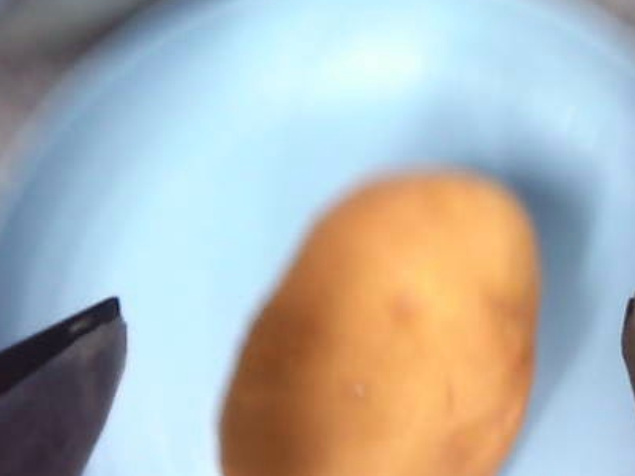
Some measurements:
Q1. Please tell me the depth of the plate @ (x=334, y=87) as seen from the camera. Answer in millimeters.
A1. about 196 mm

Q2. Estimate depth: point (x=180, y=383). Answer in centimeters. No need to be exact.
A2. about 20 cm

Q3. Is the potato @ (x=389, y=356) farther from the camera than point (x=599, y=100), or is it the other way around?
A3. point (x=599, y=100)

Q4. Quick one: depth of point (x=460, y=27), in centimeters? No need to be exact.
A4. about 18 cm

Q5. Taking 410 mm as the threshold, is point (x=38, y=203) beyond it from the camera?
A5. no

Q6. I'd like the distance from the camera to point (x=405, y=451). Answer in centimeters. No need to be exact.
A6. about 13 cm

